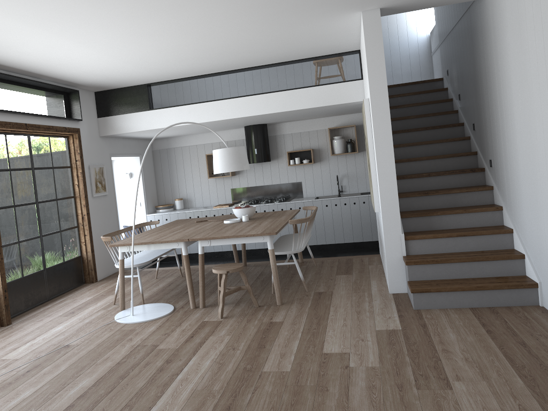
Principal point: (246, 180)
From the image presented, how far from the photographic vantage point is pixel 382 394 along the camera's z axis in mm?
2818

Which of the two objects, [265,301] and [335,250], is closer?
[265,301]

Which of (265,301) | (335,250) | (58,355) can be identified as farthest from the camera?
(335,250)

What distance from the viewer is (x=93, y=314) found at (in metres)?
5.20

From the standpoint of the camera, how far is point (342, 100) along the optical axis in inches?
256

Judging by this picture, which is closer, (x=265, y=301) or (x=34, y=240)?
(x=265, y=301)

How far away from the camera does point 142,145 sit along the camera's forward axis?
883 centimetres

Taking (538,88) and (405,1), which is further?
(405,1)

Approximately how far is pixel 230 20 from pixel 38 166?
10.8 feet

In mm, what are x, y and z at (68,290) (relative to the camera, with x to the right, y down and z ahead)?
(-2433, 1512, 6459)

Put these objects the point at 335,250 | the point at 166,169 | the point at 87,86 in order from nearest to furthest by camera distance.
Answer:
the point at 87,86, the point at 335,250, the point at 166,169

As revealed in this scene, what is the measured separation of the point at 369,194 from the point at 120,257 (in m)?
4.34

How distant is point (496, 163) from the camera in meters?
4.89

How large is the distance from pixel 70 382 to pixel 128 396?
609 mm

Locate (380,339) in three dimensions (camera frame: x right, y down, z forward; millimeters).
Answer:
(1033, 1229, 3646)

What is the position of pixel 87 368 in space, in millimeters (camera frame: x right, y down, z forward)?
(-1246, 1479, 3715)

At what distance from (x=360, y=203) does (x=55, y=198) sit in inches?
185

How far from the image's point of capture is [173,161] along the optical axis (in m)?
9.14

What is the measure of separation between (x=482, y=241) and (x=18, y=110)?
5.45 m

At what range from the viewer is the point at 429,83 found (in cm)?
718

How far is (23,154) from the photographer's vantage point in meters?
5.87

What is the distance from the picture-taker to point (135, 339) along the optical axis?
426cm

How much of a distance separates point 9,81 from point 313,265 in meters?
4.50
